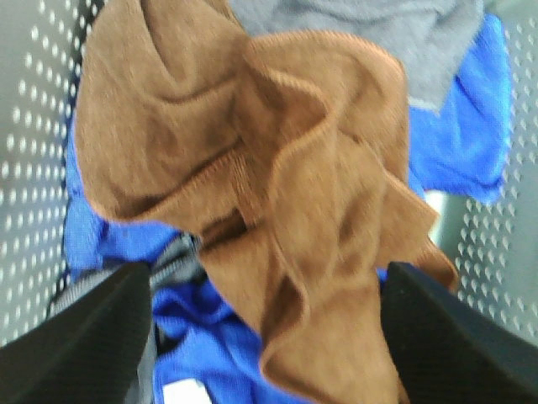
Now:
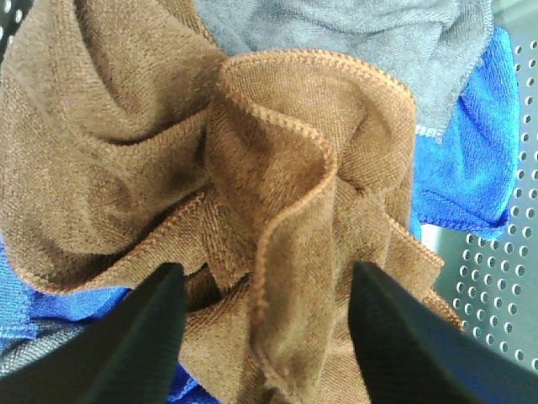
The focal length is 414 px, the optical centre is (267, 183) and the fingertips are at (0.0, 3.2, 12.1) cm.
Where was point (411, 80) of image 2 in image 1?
[409, 60]
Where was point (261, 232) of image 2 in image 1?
[275, 159]
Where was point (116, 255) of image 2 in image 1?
[166, 193]
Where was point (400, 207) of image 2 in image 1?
[398, 165]
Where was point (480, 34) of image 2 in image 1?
[471, 20]
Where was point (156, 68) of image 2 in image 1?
[197, 47]
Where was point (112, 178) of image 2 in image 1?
[164, 131]
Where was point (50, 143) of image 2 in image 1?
[117, 106]
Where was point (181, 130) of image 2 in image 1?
[216, 93]
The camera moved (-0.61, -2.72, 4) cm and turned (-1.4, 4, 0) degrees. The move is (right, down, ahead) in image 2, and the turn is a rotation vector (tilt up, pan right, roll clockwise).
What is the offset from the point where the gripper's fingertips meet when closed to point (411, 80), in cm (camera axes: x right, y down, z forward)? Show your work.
In image 1: (409, 60)
Lens distortion: small
Corrected for the turn = (409, 60) rotated by (1.4, -4, 0) degrees = (378, 52)
Disparity in x = 378 - 411 = -33 px
Pixels from centre = 378 - 267 = 111 px
Depth = (focal length * move right - pixels from centre * move ahead) / disparity = (414 * (-0.61) - 111 * 4) / (-33) = (-252.54 - 444) / (-33) = -696.54 / (-33) = 21.1 cm
Right of the camera = (x - centre x) * depth / focal length = (411 - 267) * 21.1 / 414 = 7.3 cm
Down from the camera = (y - centre y) * depth / focal length = (80 - 183) * 21.1 / 414 = -5.2 cm
Offset = (right, down, depth) - fingertips = (7.3, -5.2, 21.1) - (0.0, 3.2, 12.1) = (7.3, -8.4, 9.0) cm
Would the fingertips close on that exact spot? no
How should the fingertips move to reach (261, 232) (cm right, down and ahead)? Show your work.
In image 1: (275, 159)
Lens distortion: small
Corrected for the turn = (275, 159) rotated by (1.4, -4, 0) degrees = (246, 149)
Disparity in y = 149 - 232 = -83 px
Pixels from centre = 149 - 183 = -34 px
Depth = (focal length * move down - pixels from centre * move ahead) / disparity = (414 * (-2.72) - (-34) * 4) / (-83) = (-1126.08 - (-136)) / (-83) = -990.08 / (-83) = 11.9 cm
Right of the camera = (x - centre x) * depth / focal length = (261 - 267) * 11.9 / 414 = -0.2 cm
Down from the camera = (y - centre y) * depth / focal length = (232 - 183) * 11.9 / 414 = 1.4 cm
Offset = (right, down, depth) - fingertips = (-0.2, 1.4, 11.9) - (0.0, 3.2, 12.1) = (-0.2, -1.8, -0.2) cm
Would the fingertips close on that exact spot? maybe
